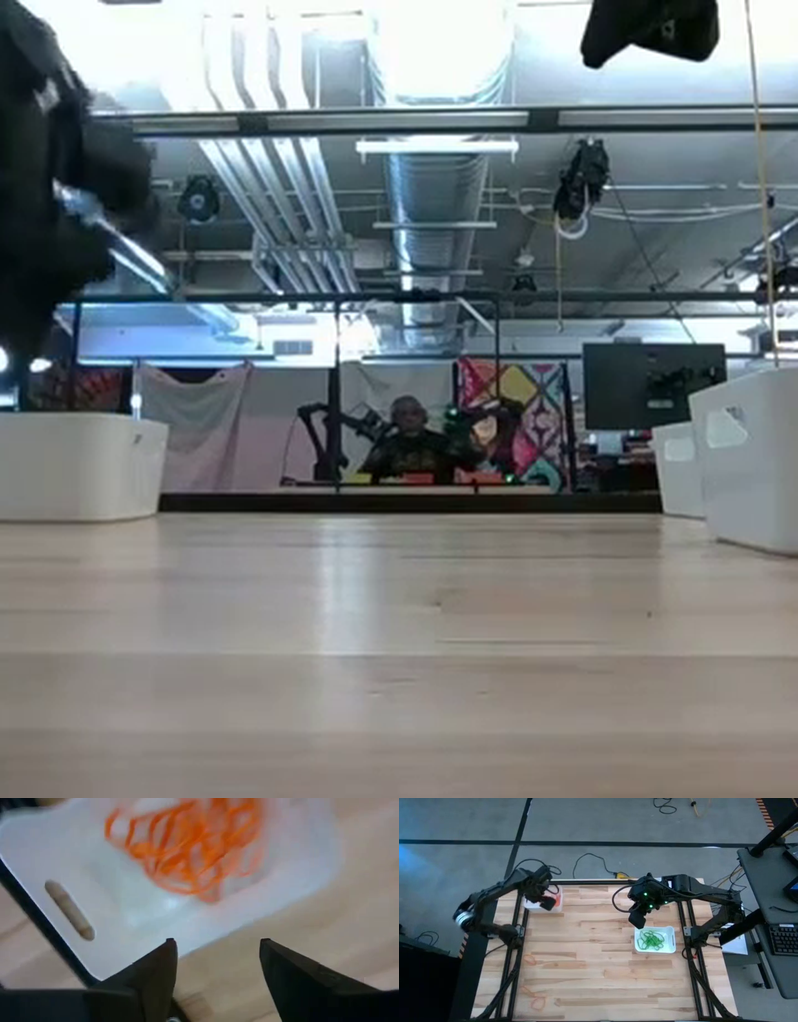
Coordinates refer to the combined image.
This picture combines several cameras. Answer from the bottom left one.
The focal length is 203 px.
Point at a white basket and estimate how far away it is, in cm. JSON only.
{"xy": [93, 872], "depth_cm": 21.3}
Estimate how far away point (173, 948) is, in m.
0.10
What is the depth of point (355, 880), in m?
0.20
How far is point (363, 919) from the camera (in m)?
0.21
